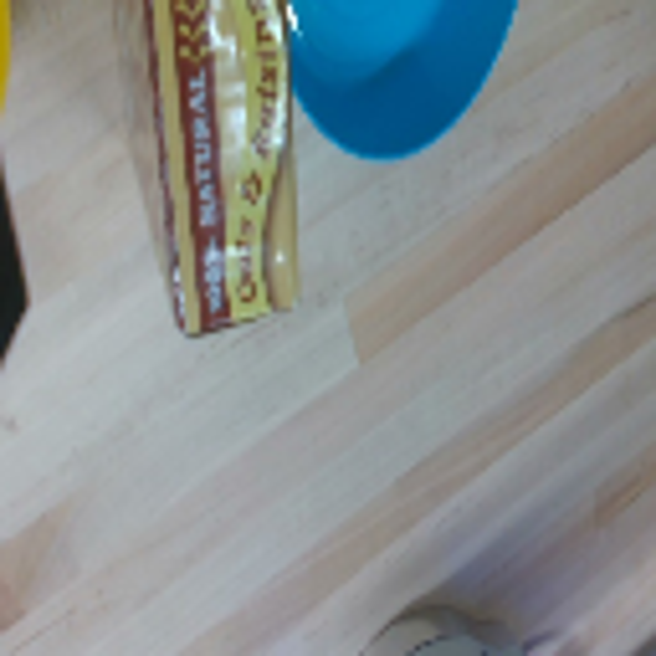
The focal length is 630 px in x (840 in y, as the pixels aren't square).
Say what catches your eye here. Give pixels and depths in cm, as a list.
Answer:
- blue bowl (397, 64): 30.3 cm
- nutrition bar (228, 166): 16.6 cm

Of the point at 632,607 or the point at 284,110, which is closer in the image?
the point at 284,110

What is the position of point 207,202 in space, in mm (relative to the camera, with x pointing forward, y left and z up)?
(168, 32, 25)

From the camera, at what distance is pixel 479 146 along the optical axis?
0.34 metres

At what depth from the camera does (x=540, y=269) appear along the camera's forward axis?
38.6 cm

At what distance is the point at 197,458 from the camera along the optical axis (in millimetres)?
341

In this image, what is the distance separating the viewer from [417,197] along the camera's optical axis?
337 millimetres

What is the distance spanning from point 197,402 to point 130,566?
0.08m

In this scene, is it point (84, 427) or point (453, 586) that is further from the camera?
point (453, 586)

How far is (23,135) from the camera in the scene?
0.26 metres

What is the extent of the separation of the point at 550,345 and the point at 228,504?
0.22 metres

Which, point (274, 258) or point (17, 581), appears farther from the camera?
point (17, 581)

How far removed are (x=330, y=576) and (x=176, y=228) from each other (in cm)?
28.0

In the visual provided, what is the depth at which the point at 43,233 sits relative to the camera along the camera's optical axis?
274mm

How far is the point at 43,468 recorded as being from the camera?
1.020 feet

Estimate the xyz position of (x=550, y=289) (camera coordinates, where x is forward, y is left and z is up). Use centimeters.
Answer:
(39.5, -13.8, 1.7)

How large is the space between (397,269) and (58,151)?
17.4 centimetres

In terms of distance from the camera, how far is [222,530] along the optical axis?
0.36 metres
